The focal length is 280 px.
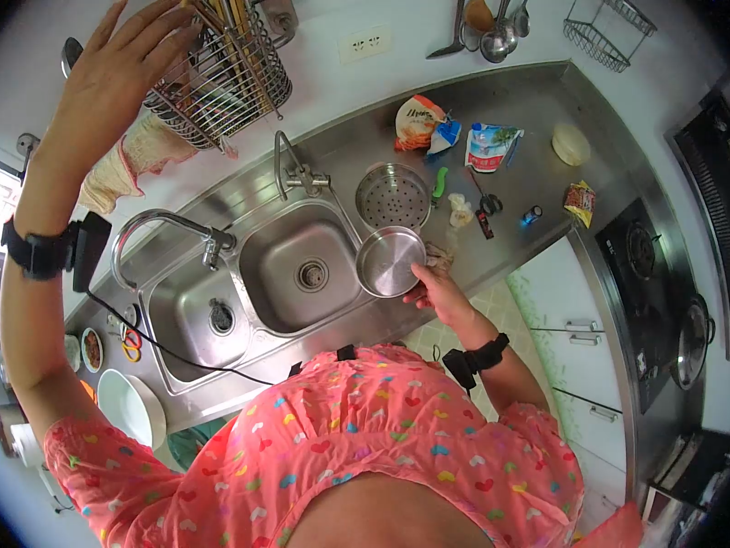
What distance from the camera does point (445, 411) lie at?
24.5 cm

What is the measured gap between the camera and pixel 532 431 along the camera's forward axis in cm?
23.5

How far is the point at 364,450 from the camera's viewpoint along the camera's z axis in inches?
7.88

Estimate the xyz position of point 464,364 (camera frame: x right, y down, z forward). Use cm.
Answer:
(15.7, 14.2, 40.6)

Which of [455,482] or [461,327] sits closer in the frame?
[455,482]

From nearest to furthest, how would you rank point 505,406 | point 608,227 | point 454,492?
point 454,492
point 505,406
point 608,227

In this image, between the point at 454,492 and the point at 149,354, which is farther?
the point at 149,354

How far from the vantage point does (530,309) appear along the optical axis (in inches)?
44.31

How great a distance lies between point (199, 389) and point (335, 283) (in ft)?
1.719

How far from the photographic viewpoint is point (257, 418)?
0.243 meters

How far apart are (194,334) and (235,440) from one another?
763 millimetres

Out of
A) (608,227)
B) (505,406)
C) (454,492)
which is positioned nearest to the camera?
(454,492)

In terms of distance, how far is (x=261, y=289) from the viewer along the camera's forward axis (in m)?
0.799

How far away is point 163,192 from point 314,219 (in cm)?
46.6

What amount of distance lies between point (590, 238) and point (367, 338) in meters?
0.834

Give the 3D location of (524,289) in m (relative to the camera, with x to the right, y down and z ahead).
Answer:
(0.725, 0.073, 1.128)

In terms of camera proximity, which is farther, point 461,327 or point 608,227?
point 608,227

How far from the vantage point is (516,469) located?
17.5 centimetres

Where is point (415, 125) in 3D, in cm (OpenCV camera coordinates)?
(12.8, -37.1, 62.5)

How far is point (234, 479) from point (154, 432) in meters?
0.672

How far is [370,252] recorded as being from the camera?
525 mm

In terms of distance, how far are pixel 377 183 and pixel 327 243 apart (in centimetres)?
27.5

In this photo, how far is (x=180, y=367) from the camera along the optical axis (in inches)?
26.73
